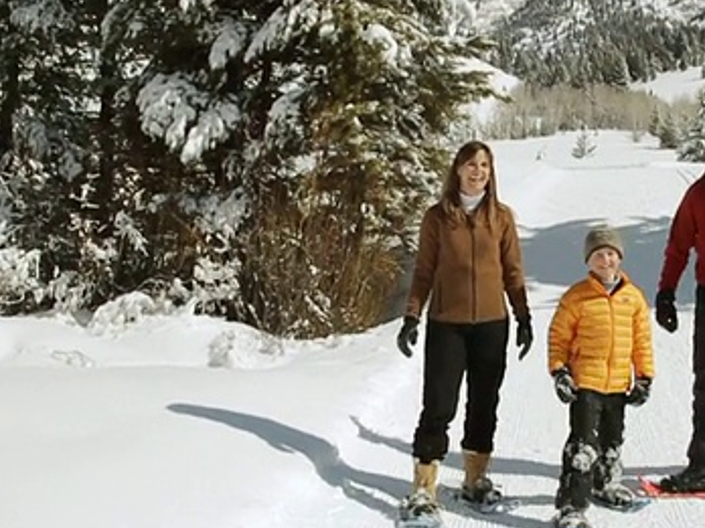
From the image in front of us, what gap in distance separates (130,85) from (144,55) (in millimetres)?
450

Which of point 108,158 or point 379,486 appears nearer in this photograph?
point 379,486

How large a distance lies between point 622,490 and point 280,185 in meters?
5.79

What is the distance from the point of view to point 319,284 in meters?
9.01

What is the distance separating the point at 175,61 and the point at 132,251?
232 cm

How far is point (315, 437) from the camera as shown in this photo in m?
5.33

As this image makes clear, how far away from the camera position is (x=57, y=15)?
11.8 meters

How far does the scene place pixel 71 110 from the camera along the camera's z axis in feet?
43.1

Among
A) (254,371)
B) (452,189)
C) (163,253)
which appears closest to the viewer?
(452,189)

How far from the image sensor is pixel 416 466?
177 inches

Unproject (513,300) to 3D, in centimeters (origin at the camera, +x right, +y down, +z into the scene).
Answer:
(84, 19, 452)

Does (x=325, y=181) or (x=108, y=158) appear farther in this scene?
(x=108, y=158)

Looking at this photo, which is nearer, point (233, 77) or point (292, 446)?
point (292, 446)

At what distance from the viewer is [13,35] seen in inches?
470

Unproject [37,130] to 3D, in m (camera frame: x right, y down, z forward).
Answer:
(-4.23, -1.81, 12.20)

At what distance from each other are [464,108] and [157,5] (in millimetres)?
3727

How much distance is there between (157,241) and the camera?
34.2 ft

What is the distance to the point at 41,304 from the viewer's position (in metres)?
11.8

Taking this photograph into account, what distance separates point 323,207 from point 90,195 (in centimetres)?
432

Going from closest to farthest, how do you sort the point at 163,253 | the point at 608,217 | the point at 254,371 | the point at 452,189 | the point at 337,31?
the point at 452,189 → the point at 254,371 → the point at 337,31 → the point at 163,253 → the point at 608,217

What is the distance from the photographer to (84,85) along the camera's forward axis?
12911 mm

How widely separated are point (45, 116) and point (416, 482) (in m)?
10.2

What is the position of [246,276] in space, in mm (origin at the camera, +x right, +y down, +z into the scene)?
(-1131, 130, 9522)
